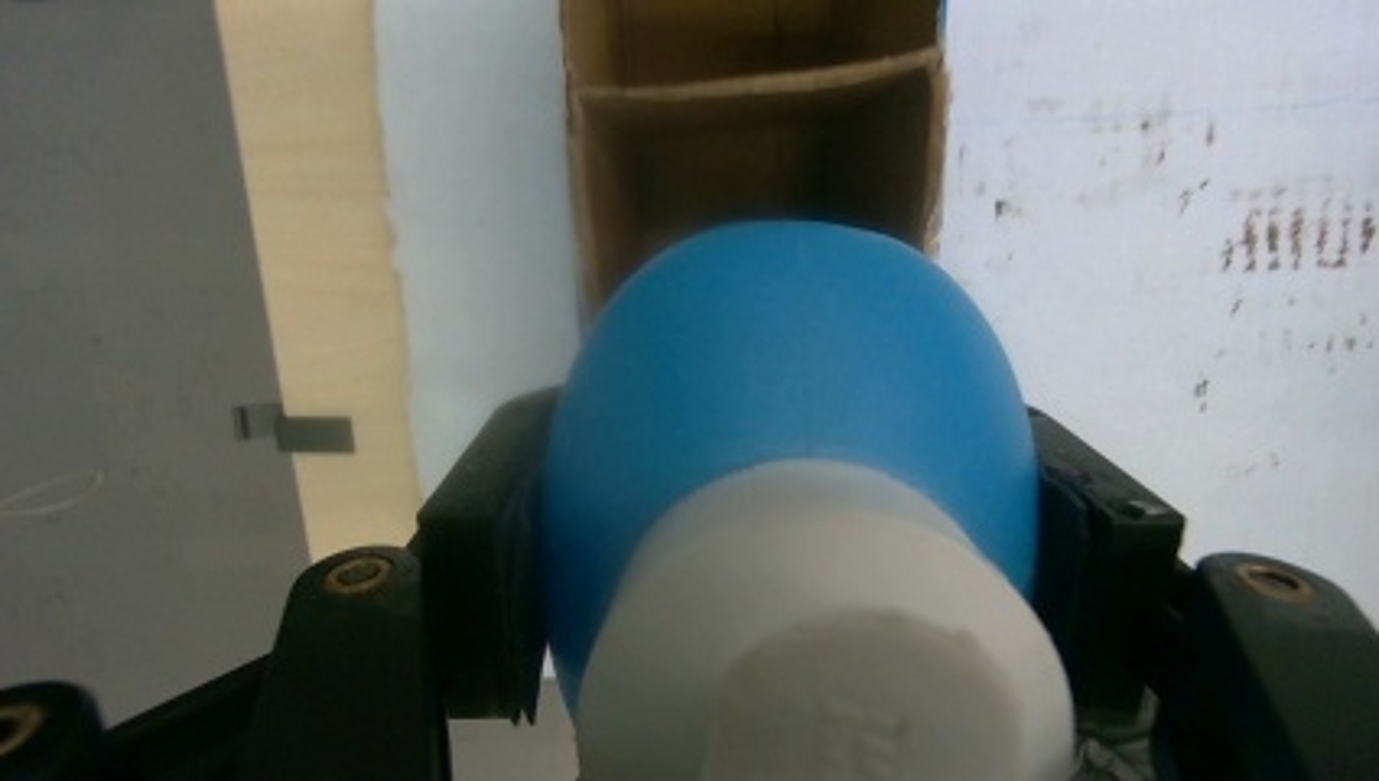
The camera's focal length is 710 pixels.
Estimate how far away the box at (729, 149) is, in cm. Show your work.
Real size ≈ 9.8 cm
Edges: (570, 158), (940, 139)
Size in pixels = sqrt((940 - 570)^2 + (158 - 139)^2) = 370 px
Depth = focal length * real size / size in pixels = 710 * 9.8 / 370 = 18.8 cm
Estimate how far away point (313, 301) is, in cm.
38.0
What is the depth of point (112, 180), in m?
0.975
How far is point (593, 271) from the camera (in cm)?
19.7
